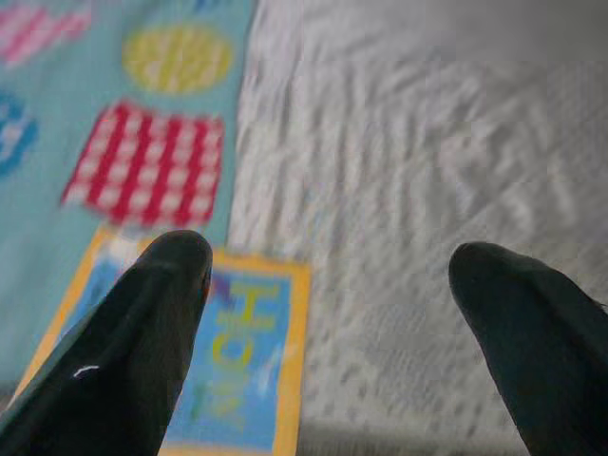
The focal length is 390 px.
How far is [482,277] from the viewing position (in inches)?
3.49

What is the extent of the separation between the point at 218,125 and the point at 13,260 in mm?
237

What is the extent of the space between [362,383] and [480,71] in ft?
1.680

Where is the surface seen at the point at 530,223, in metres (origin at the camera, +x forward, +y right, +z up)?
(0.435, 0.253, 0.005)

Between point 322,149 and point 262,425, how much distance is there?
0.297m

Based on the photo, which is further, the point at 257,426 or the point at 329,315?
the point at 329,315

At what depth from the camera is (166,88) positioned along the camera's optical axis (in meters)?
0.459

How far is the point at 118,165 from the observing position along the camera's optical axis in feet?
1.280

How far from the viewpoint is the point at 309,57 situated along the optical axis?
1.792ft

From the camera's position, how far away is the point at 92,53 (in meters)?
0.469

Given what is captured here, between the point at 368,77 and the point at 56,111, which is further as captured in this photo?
the point at 368,77

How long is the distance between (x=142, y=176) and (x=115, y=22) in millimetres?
268

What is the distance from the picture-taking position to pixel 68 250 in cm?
32.8

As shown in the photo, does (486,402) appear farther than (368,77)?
No

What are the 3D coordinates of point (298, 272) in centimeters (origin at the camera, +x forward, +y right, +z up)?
(35.3, -0.8, -4.1)

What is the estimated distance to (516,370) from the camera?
0.247 feet

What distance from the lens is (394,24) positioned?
2.074ft
